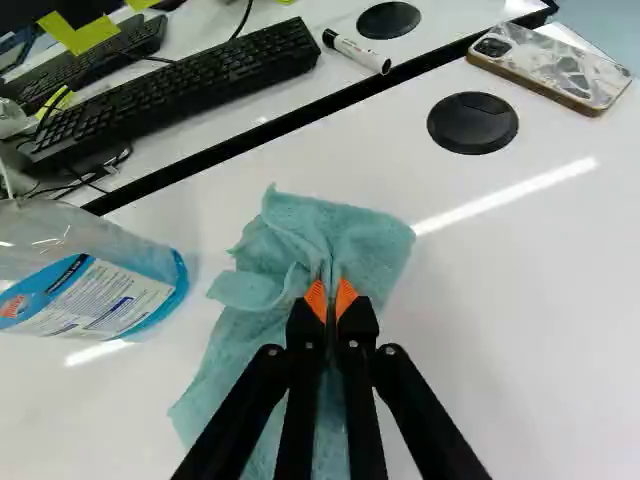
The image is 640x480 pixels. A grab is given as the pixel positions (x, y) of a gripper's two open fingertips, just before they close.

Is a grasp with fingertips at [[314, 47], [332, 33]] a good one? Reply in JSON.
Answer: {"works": false, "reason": "off_balance"}

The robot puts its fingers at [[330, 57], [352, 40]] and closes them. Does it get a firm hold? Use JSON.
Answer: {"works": true}

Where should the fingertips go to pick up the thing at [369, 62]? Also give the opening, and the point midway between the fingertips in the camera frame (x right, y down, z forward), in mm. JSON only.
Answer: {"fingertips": [[339, 65], [353, 38]], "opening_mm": 56, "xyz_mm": [25, -270, 322]}

